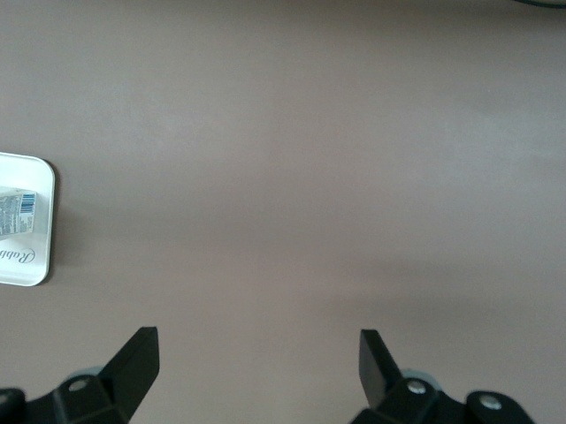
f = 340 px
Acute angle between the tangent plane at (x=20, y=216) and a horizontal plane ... 83 deg
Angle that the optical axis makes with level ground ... 84 deg
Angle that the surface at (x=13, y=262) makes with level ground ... 2 deg
